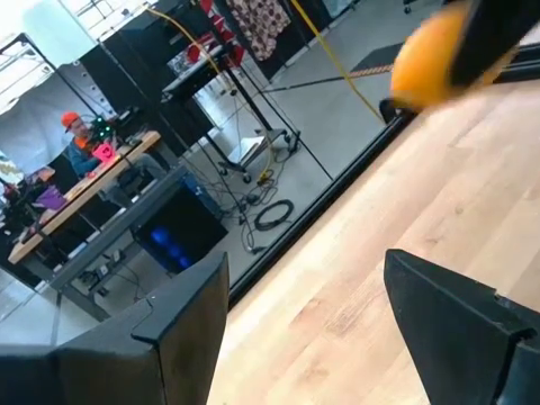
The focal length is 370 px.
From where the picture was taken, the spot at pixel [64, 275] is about 265 centimeters away.
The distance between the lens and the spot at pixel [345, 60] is 447 centimeters.
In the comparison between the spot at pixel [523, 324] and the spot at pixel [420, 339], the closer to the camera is the spot at pixel [523, 324].
